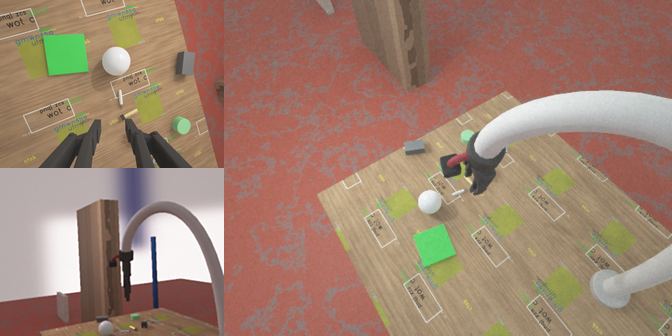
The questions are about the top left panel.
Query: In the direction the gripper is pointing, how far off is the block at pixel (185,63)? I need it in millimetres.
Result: For the fingertips to be even with the block at pixel (185,63), the arm must advance 197 mm.
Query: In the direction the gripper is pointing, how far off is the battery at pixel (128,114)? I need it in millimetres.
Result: For the fingertips to be even with the battery at pixel (128,114), the arm must advance 174 mm.
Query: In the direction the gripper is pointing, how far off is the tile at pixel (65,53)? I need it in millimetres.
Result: For the fingertips to be even with the tile at pixel (65,53), the arm must advance 142 mm.
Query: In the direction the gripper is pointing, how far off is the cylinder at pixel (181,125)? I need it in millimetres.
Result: For the fingertips to be even with the cylinder at pixel (181,125), the arm must advance 201 mm.
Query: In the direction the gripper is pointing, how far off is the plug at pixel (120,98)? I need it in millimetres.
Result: For the fingertips to be even with the plug at pixel (120,98), the arm must advance 173 mm.
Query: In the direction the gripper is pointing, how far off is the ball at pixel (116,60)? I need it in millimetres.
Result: For the fingertips to be even with the ball at pixel (116,60), the arm must advance 110 mm.
